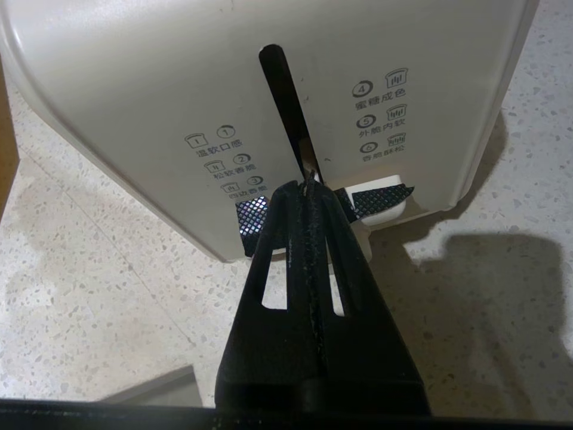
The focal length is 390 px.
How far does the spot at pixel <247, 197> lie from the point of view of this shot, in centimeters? 13.5 centimeters or so.
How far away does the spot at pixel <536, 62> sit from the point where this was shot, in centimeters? Maybe 23.0 centimeters.
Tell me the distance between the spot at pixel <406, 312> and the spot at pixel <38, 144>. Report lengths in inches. Around 11.4 inches.
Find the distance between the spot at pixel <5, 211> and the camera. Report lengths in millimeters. It's 270 millimeters away.
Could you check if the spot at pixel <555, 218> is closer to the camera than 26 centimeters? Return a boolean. true
